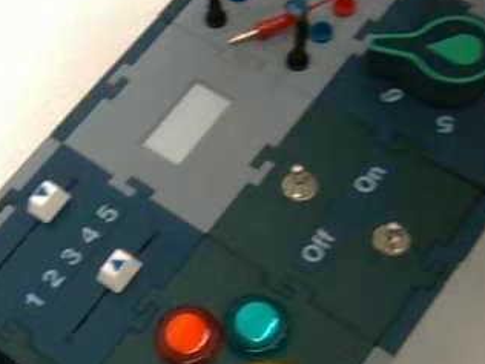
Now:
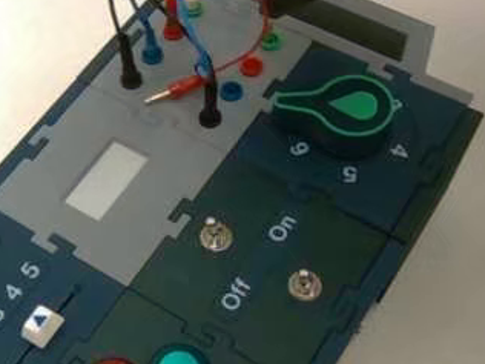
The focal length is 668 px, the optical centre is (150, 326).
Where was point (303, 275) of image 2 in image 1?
[390, 229]
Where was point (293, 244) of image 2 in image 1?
[381, 196]
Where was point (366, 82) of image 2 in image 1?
[469, 24]
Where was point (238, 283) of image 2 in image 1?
[321, 234]
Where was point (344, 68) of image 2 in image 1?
[444, 9]
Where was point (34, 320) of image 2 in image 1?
[111, 264]
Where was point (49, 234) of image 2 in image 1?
[127, 177]
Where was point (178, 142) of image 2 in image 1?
[264, 85]
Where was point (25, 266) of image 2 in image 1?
[102, 209]
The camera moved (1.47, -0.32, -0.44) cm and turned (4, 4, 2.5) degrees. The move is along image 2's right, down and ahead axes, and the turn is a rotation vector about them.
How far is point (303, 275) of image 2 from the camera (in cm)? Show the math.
In image 1: (390, 229)
Lens distortion: small
Without the rotation = (390, 229) rotated by (-4, -4, -2.5) degrees = (334, 269)
Parallax in x = 334 - 303 = 31 px
Pixels from centre = 334 - 150 = 184 px
Depth = (focal length * move right - pixels from centre * move ahead) / parallax = (668 * 1.47 - 184 * (-0.44)) / 31 = (981.96 - (-80.96)) / 31 = 1062.92 / 31 = 34.3 cm
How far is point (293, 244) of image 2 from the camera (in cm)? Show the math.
In image 1: (381, 196)
Lens distortion: small
Without the rotation = (381, 196) rotated by (-4, -4, -2.5) degrees = (323, 237)
Parallax in x = 323 - 293 = 30 px
Pixels from centre = 323 - 150 = 173 px
Depth = (focal length * move right - pixels from centre * move ahead) / parallax = (668 * 1.47 - 173 * (-0.44)) / 30 = (981.96 - (-76.12)) / 30 = 1058.08 / 30 = 35.3 cm
